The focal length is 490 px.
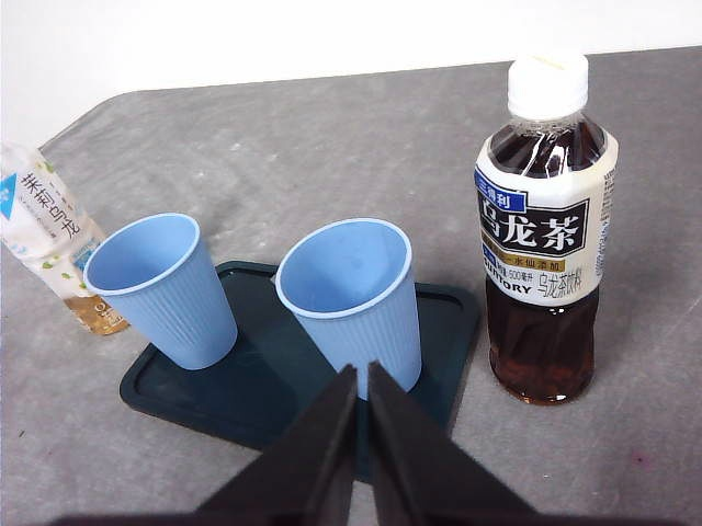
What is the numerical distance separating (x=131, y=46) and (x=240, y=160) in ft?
1.267

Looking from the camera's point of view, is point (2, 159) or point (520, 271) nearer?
point (520, 271)

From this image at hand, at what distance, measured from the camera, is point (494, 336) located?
1.007 ft

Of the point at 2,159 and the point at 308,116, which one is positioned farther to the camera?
the point at 308,116

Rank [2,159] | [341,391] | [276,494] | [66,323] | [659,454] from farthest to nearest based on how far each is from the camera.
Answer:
[66,323], [2,159], [659,454], [341,391], [276,494]

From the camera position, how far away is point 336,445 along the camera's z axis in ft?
0.277

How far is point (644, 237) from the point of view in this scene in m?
0.394

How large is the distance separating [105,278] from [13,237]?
0.084 meters

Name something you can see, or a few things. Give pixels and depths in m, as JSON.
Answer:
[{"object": "dark tea bottle", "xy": [545, 231], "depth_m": 0.217}]

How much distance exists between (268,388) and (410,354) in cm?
12.0

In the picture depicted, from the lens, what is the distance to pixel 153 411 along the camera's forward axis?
0.379 metres

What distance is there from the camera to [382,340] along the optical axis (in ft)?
0.943

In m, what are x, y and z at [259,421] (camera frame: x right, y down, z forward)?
(-0.071, 0.114, 0.353)

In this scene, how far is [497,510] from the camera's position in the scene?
0.217ft

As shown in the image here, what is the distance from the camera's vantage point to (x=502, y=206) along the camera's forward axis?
0.216m

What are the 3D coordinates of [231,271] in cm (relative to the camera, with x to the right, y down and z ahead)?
(-12.5, 0.9, 48.3)

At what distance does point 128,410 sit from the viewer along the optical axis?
1.287ft

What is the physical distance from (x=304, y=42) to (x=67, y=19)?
429 mm
